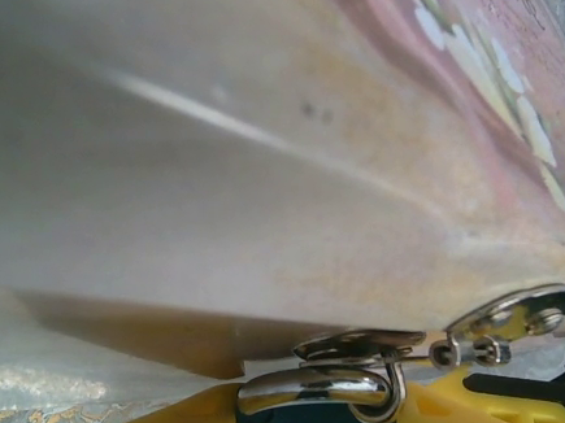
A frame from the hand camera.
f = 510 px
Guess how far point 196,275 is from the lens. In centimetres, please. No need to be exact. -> 6
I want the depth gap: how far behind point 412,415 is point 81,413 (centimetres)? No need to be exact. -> 8
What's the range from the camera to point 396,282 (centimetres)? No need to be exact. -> 7
